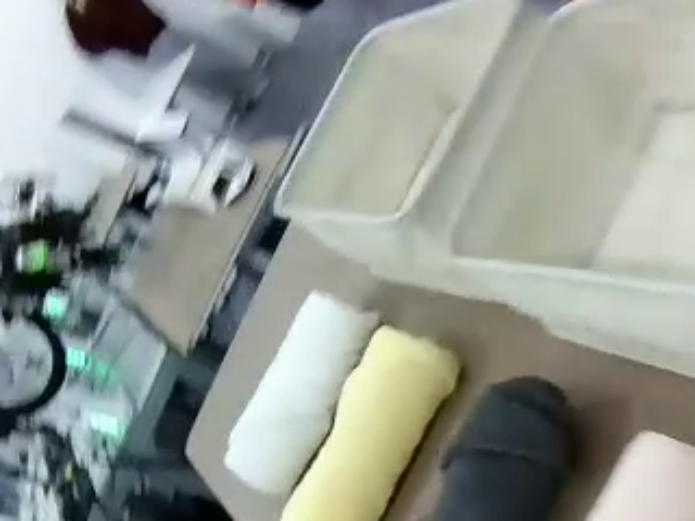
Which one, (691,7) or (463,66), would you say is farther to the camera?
(463,66)

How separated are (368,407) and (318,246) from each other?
1.405 ft

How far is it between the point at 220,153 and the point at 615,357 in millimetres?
1980

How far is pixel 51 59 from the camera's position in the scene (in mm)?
4376

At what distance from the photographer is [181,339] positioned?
2.01m

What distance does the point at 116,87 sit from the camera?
463.8 cm

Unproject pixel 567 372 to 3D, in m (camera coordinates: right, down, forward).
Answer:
(0.161, 0.079, 0.555)

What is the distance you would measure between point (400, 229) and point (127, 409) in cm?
159.7

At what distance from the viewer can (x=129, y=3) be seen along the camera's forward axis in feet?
14.97

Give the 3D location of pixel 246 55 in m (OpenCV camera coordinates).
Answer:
(-0.611, -1.273, 4.735)

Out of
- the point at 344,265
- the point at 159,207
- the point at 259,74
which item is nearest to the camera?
the point at 344,265

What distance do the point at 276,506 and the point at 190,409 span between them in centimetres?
125.5

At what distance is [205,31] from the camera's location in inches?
194.19

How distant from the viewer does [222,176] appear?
2258 mm

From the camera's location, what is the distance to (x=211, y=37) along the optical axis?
16.106ft

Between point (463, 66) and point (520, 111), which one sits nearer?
point (520, 111)

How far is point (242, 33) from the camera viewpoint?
4.88 meters

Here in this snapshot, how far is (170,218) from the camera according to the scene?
2644 mm

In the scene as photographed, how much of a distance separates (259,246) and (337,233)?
118.0cm

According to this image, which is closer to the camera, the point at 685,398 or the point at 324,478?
the point at 685,398

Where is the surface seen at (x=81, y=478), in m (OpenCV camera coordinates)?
(-0.731, 0.582, 2.013)

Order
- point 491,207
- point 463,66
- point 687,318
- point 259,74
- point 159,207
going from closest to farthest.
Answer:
point 687,318
point 491,207
point 463,66
point 159,207
point 259,74

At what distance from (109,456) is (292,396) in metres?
1.33
